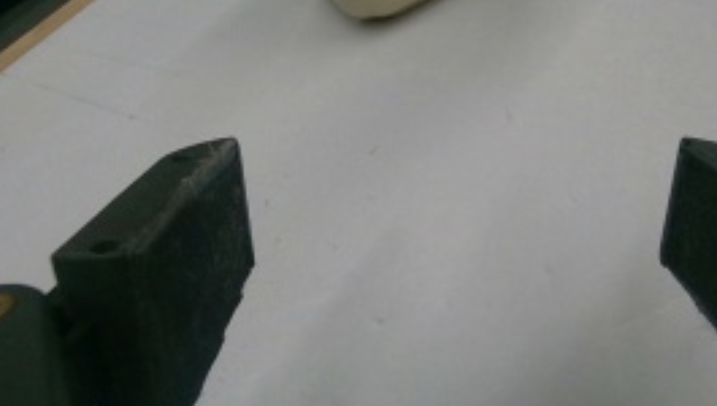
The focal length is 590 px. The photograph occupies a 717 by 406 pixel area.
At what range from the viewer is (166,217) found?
83 mm

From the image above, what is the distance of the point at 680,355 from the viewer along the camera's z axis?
117 mm

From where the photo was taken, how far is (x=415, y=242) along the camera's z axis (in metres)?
0.166

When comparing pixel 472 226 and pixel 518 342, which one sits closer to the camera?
pixel 518 342

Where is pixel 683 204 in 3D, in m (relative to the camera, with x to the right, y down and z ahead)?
(0.057, 0.000, 0.096)

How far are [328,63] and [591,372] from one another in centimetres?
16.7

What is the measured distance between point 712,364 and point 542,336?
3.6 centimetres

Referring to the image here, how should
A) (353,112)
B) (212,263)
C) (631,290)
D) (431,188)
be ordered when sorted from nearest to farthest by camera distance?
(212,263) < (631,290) < (431,188) < (353,112)

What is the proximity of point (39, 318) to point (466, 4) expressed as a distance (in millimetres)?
205

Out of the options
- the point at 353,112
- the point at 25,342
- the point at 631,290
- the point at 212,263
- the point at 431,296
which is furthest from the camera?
the point at 353,112

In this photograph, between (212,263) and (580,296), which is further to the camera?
(580,296)

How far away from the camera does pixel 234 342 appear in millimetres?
169

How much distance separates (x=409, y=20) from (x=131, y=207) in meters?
0.182

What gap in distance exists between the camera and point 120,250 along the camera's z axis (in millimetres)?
75

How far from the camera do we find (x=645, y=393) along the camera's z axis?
4.54 inches

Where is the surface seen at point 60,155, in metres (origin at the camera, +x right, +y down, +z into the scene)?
(-0.132, -0.021, 0.280)

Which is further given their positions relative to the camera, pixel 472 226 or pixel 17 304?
pixel 472 226

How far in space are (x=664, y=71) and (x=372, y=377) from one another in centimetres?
12.6

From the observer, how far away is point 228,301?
10.2 centimetres

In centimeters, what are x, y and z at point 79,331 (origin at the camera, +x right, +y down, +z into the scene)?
(-3.4, 1.6, 7.6)

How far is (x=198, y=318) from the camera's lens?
0.091 metres

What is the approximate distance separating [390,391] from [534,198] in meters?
0.065

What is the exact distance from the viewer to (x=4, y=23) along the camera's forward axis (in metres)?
1.512
